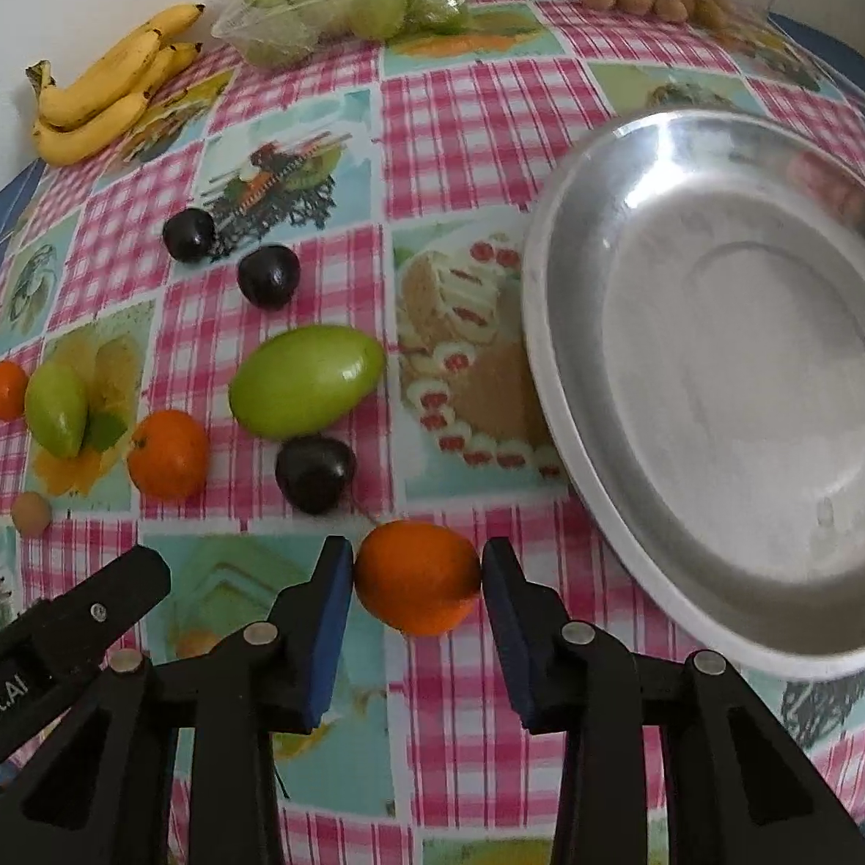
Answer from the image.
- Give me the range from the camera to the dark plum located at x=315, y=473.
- Approx. 0.146 m
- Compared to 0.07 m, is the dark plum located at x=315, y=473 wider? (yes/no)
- No
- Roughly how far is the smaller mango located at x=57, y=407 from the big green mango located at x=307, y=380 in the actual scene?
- Approx. 0.150 m
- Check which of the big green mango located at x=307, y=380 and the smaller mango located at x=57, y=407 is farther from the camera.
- The smaller mango
